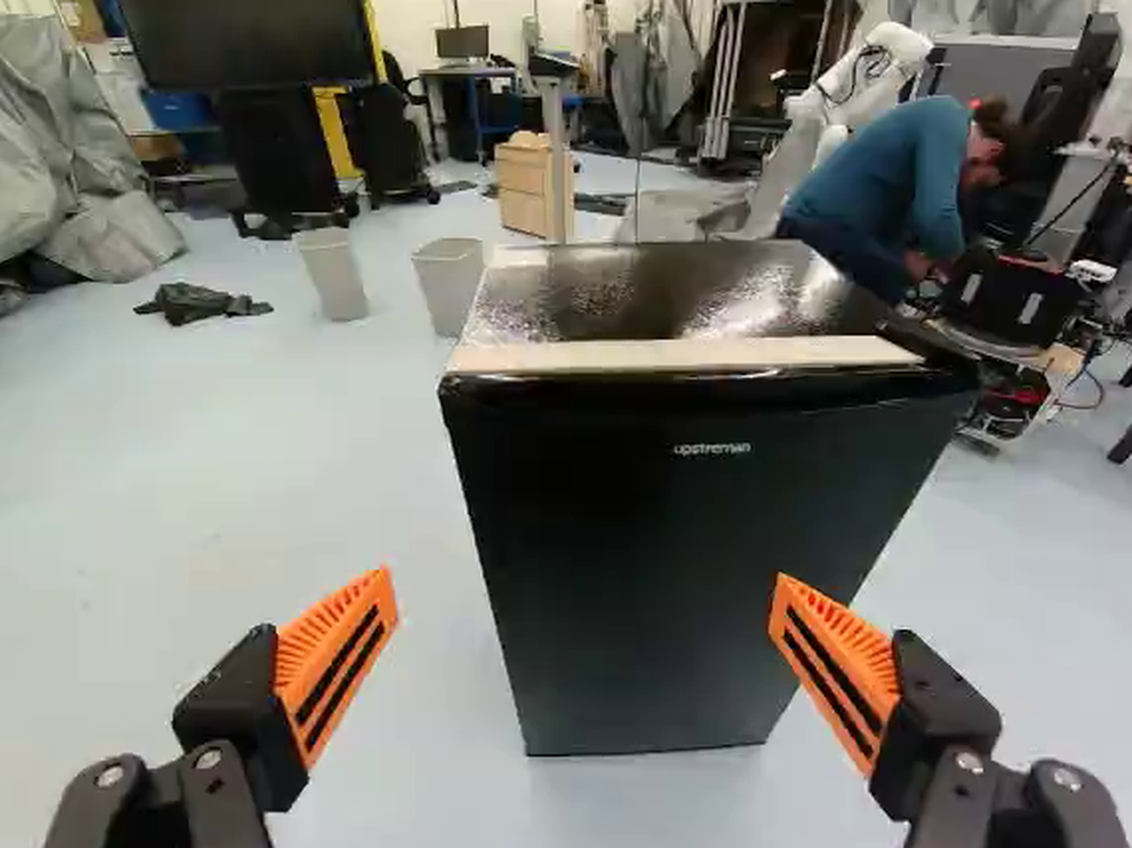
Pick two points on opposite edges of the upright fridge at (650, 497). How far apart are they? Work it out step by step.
Real span: about 45.1 cm
Edge pixels: (468, 505), (922, 486)
Apparent span = sqrt((922 - 468)^2 + (505 - 486)^2) = 454 px
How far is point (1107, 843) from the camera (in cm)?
8.4
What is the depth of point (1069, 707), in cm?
94.6
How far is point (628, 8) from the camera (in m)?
6.357
